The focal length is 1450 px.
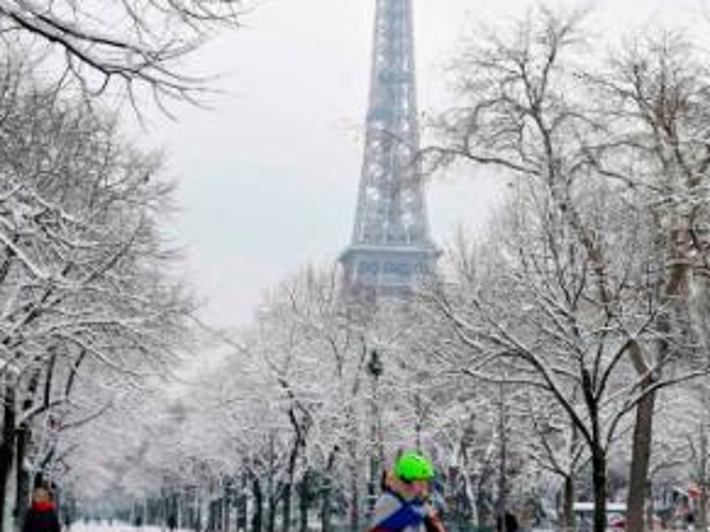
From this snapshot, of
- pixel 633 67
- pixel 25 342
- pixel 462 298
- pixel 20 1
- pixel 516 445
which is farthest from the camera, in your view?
pixel 516 445

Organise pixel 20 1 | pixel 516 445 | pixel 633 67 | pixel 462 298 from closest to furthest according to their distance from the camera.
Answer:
1. pixel 20 1
2. pixel 633 67
3. pixel 462 298
4. pixel 516 445

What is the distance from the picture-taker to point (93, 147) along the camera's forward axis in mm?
31335

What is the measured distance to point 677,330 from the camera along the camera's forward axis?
107ft

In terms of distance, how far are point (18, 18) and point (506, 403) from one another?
1296 inches

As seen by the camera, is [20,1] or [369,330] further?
[369,330]

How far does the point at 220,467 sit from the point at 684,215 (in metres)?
56.7

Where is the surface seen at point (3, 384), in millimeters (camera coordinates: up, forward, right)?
(-2558, 31563, -7577)

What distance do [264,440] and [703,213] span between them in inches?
1632

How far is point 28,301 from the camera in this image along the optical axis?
2674 centimetres

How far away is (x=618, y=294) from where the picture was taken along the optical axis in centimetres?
2812

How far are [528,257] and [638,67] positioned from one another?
581cm

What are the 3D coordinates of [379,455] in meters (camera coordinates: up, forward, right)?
(-6.77, 51.76, 0.88)

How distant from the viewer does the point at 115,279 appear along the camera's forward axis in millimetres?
30057

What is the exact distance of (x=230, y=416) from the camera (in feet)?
228

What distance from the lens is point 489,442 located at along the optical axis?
189 feet

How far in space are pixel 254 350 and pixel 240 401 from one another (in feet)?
10.2

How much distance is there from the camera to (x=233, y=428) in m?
68.3

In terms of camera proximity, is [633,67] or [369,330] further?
[369,330]

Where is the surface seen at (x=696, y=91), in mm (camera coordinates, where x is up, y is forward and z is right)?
(3999, 32881, 7830)

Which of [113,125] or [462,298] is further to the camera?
[462,298]

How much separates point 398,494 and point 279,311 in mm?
57279

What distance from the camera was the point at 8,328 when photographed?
24.9 meters
